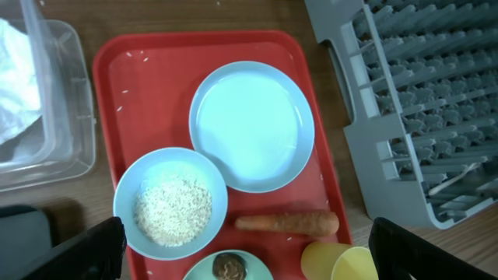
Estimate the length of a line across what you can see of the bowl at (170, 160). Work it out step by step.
Actual size ≈ 12.0 cm
Edge pixels: (148, 153), (195, 252)
Apparent size = √((195 − 148)² + (252 − 153)²) = 110 px
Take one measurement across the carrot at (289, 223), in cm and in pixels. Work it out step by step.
Actual size ≈ 14.3 cm
Edge pixels: (235, 223), (338, 223)
Apparent size = 338 − 235 = 103 px
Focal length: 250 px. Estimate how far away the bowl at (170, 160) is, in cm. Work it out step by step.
Distance = focal length × actual size / apparent size = 250 × 12.0 / 110 = 27.3 cm
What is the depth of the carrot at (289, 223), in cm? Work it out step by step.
Distance = focal length × actual size / apparent size = 250 × 14.3 / 103 = 34.7 cm
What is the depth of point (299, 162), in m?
0.369
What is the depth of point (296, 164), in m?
0.369
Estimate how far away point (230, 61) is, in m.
0.372
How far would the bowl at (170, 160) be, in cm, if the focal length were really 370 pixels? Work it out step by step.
Distance = focal length × actual size / apparent size = 370 × 12.0 / 110 = 40.4 cm
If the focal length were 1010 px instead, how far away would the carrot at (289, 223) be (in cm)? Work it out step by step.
Distance = focal length × actual size / apparent size = 1010 × 14.3 / 103 = 140.2 cm
